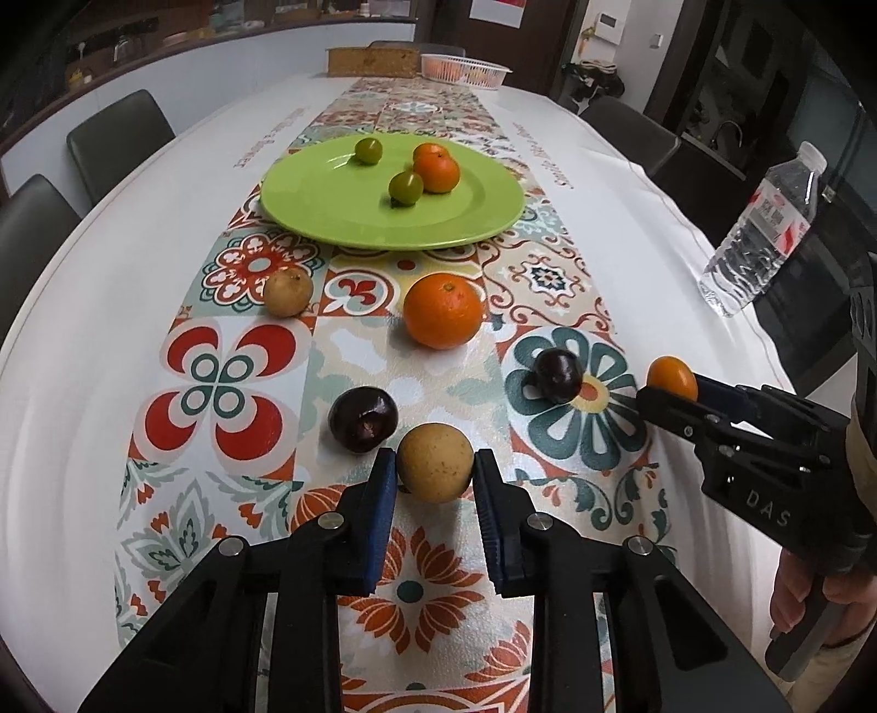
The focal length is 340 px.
- In the wrist camera image, which vertical direction is the tan round fruit @ (x=433, y=456) from the green plate @ (x=318, y=191)? Reply with down or up.
- Down
- hey, quick one: if someone slid the green plate @ (x=318, y=191) over to the tan round fruit @ (x=433, y=456), would it be getting closer to the camera or farther from it?
- Closer
- Does the tan round fruit @ (x=433, y=456) exceed the width that fits between gripper fingers opened to 2 in? Write 1 for yes and 0 for no.
- 0
